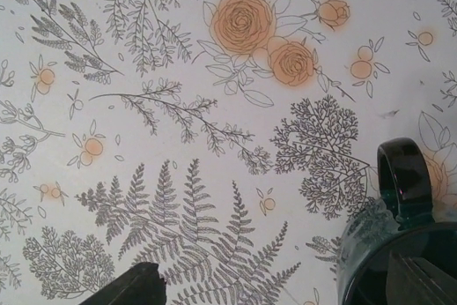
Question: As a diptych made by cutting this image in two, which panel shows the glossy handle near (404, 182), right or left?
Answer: right

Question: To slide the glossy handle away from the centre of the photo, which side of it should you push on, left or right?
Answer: left

